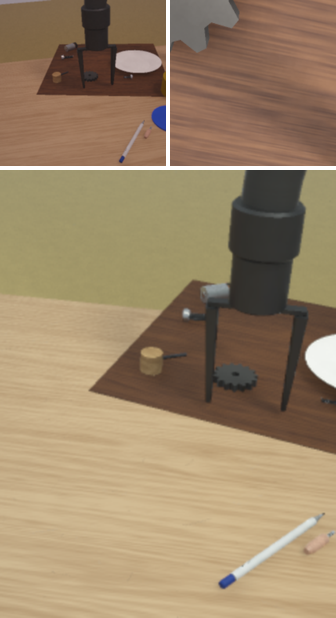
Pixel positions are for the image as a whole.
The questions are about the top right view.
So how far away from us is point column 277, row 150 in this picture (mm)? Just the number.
137
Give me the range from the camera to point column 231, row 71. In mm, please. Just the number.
126
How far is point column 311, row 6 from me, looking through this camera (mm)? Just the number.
119
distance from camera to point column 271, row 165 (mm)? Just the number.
139
